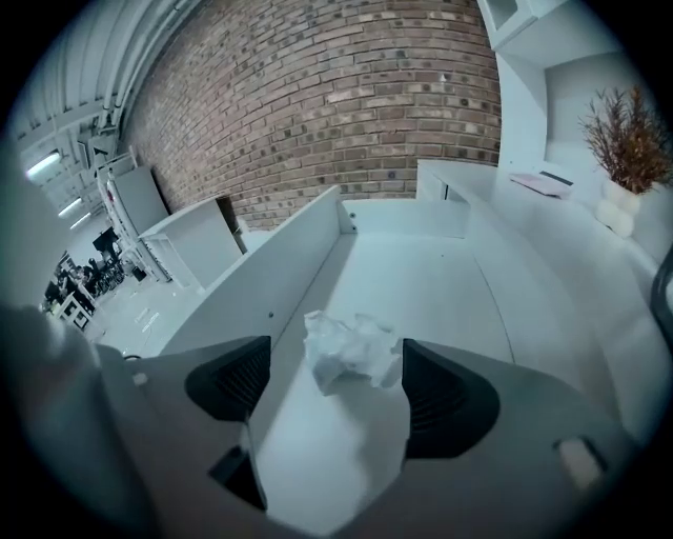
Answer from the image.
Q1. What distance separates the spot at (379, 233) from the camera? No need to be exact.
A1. 355 millimeters.

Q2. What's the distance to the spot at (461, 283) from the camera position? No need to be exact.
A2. 205 millimeters.

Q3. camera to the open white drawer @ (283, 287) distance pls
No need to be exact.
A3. 196 millimeters.

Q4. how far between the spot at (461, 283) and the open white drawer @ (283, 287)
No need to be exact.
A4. 258 millimeters.

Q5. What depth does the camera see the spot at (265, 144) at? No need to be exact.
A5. 797 millimeters.

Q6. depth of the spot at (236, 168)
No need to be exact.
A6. 951 millimeters.

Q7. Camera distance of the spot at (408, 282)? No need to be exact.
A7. 230 millimeters.

